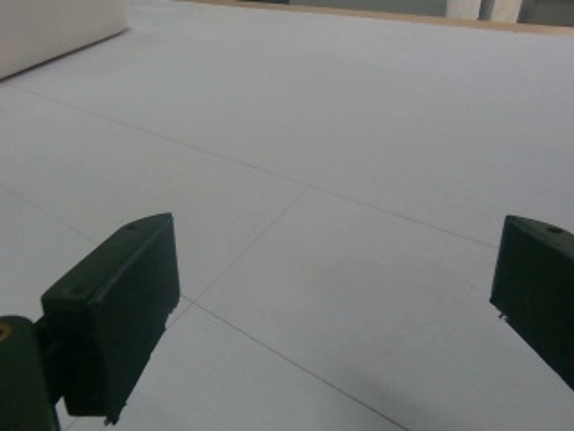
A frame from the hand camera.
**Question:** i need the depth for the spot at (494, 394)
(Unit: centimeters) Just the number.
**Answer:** 12.7

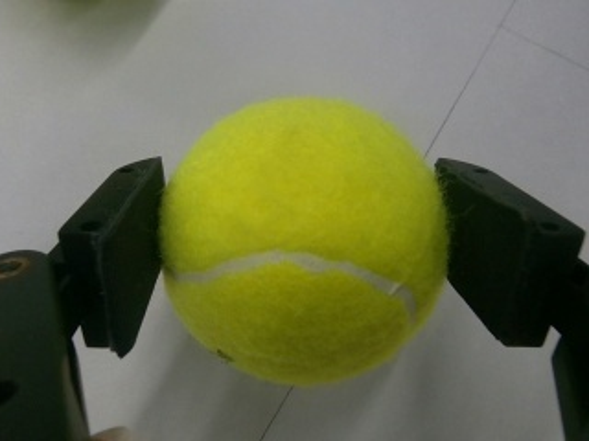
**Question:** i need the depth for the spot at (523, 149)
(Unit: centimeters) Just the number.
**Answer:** 14.4

